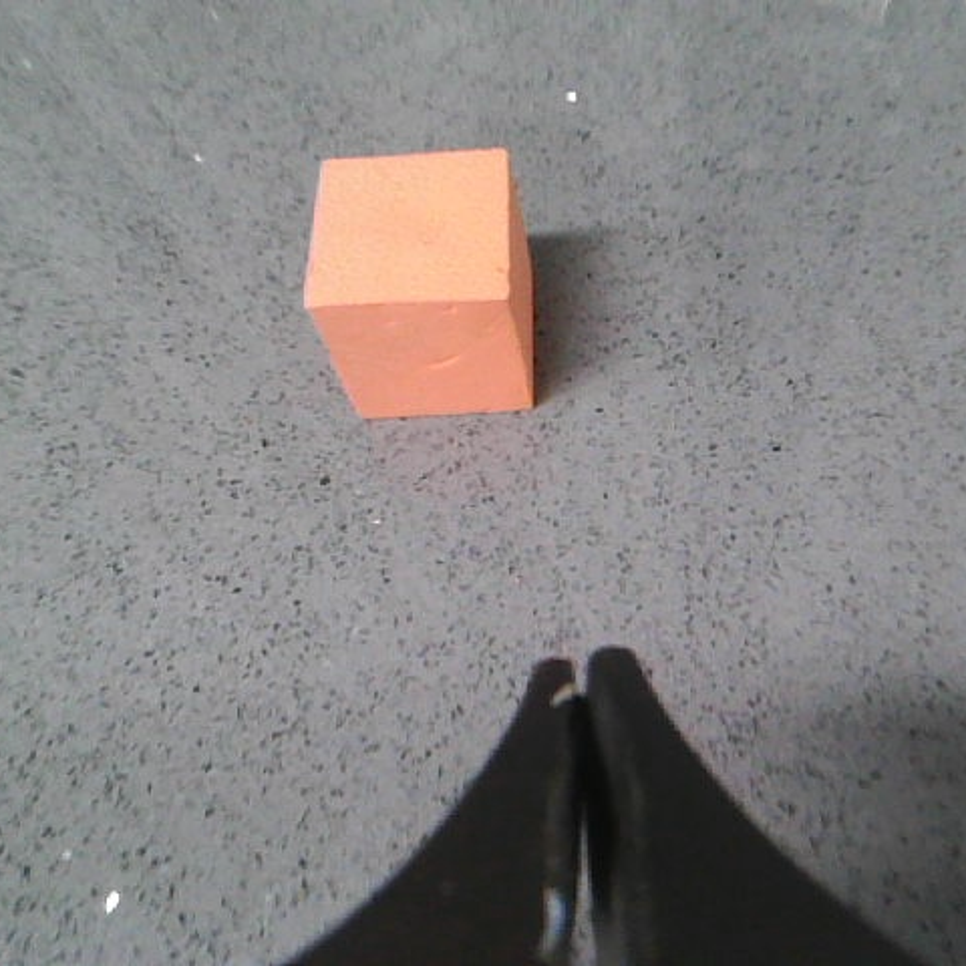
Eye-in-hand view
Operator: How far forward until the jaws are level with the orange cube @ (419,286)?
Robot: approx. 7 inches
Operator: In which lateral direction, left or right, does the orange cube @ (419,286) sit relative to the gripper?
Robot: left
